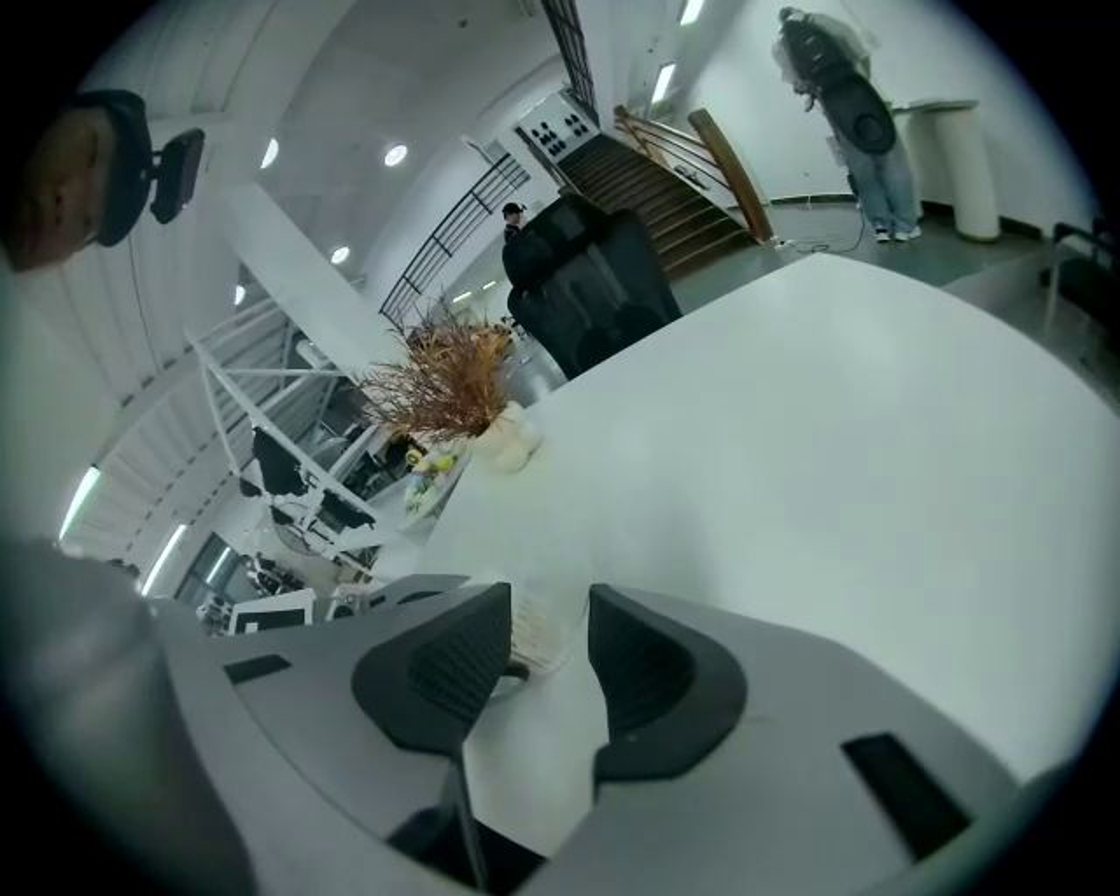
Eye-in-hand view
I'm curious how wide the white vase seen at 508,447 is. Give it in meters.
0.083
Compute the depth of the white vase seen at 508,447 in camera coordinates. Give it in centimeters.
37.8
